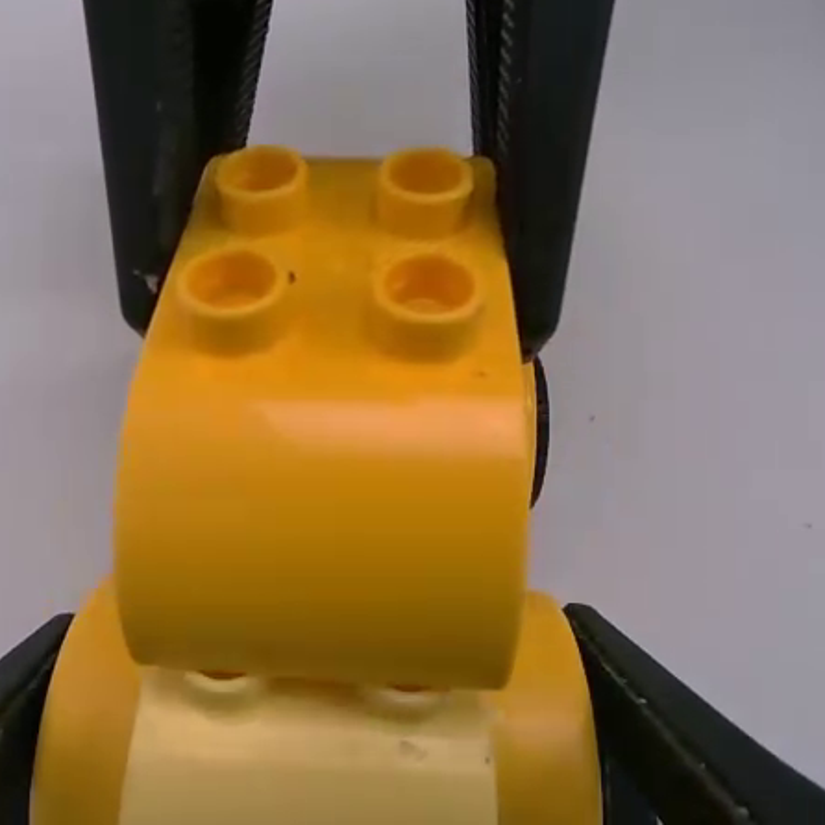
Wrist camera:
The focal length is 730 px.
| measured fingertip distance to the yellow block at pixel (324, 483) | 4.3 cm |
